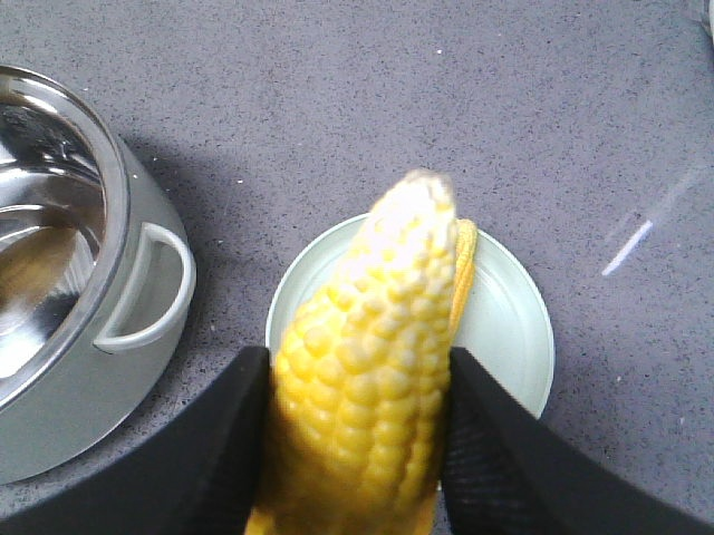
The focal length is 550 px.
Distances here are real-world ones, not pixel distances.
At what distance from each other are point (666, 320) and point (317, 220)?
26.4 cm

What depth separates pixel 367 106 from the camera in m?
0.487

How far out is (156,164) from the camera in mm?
468

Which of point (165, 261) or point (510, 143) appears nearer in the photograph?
point (165, 261)

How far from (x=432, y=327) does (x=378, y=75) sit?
1.432 ft

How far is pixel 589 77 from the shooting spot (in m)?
0.491

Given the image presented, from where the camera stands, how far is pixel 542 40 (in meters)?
0.512

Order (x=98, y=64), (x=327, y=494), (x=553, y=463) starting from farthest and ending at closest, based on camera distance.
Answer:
1. (x=98, y=64)
2. (x=327, y=494)
3. (x=553, y=463)

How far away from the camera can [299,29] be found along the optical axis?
1.741 ft

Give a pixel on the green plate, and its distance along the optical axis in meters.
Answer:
[508, 323], 0.382 meters

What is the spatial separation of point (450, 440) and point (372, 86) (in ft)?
1.420

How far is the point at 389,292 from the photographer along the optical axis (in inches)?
3.92

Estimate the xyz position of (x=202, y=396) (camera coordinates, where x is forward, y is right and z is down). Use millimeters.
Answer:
(93, -26, 24)

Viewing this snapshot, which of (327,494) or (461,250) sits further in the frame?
(461,250)

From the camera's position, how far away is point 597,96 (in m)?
0.481

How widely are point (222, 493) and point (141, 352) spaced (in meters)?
0.290

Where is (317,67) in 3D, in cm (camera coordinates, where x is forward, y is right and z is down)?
(50.9, -3.7, -16.9)

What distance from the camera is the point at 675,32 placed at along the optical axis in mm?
509
